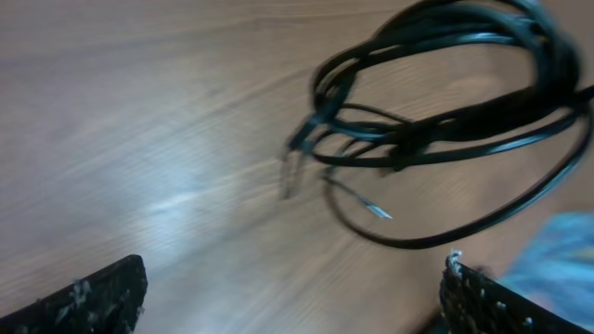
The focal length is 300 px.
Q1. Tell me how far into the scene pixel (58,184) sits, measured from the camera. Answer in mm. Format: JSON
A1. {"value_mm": 327}

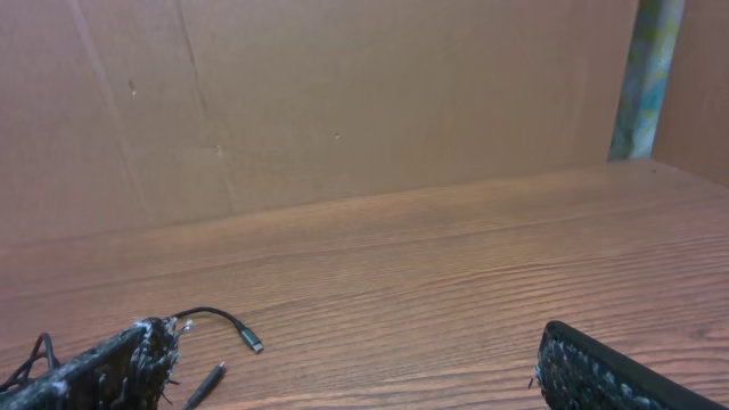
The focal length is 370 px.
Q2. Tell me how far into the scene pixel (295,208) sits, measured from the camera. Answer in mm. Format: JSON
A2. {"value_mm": 629}

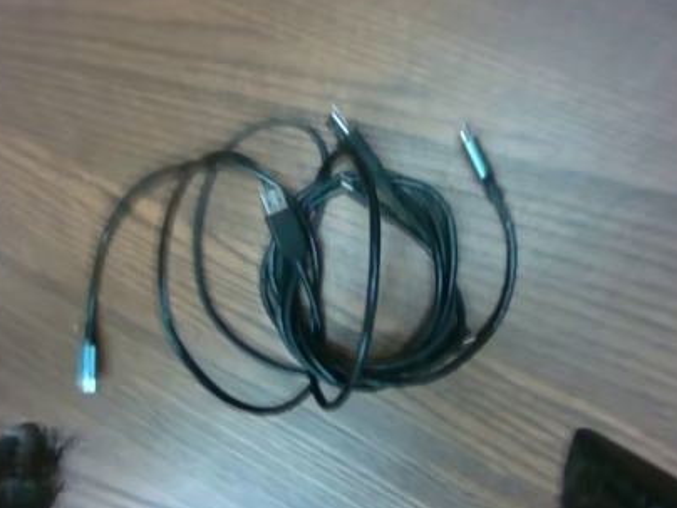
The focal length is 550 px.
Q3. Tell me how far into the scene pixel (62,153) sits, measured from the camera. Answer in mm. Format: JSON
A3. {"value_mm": 340}

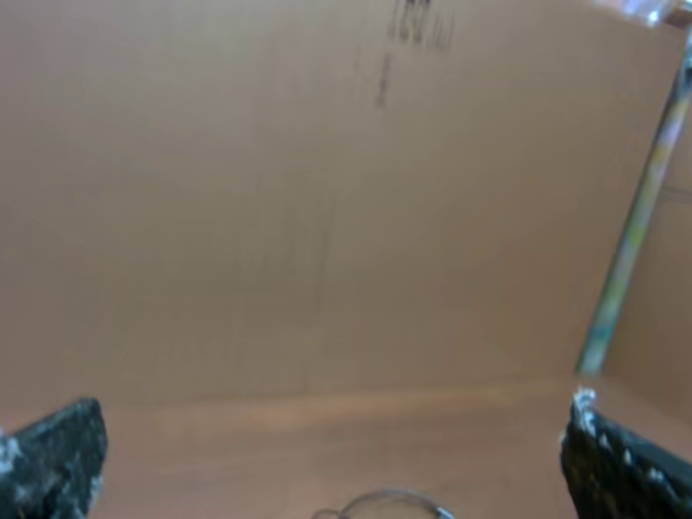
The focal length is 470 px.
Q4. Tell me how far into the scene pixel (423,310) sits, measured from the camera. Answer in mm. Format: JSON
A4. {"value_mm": 890}

